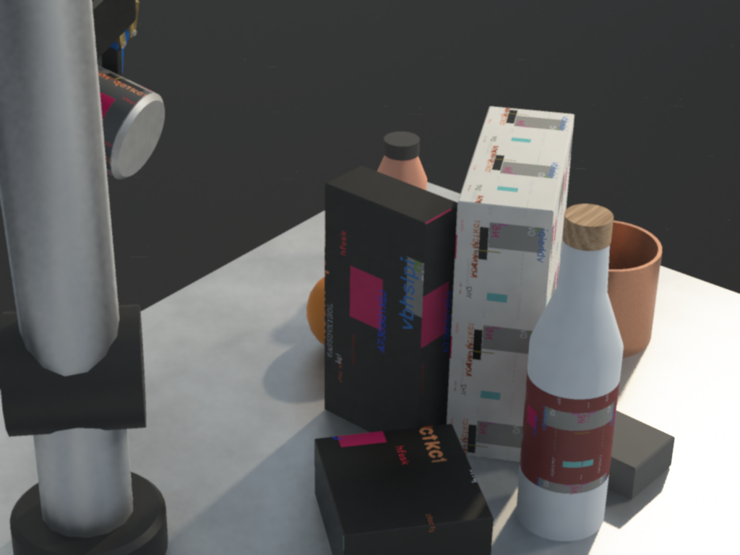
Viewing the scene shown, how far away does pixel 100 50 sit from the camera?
114.9 centimetres

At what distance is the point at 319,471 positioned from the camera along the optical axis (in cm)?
105.2

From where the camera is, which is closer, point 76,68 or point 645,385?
point 76,68

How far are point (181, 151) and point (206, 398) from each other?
74.62 inches

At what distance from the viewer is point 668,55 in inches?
138.23

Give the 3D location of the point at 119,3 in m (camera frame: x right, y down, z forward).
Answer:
(-0.184, -0.201, 1.144)

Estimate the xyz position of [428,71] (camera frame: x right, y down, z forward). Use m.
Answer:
(0.129, -0.449, 3.404)

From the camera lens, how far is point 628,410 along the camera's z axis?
3.874ft

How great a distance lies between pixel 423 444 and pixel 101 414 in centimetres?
23.5

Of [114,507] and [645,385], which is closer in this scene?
[114,507]

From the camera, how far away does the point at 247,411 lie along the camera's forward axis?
1.171 m

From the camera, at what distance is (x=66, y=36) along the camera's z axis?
773 mm

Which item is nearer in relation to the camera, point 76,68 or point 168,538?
point 76,68

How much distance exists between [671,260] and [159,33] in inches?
56.74

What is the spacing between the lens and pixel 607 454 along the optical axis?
102.6cm

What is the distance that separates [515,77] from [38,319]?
258.2 centimetres

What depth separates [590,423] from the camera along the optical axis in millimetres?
999
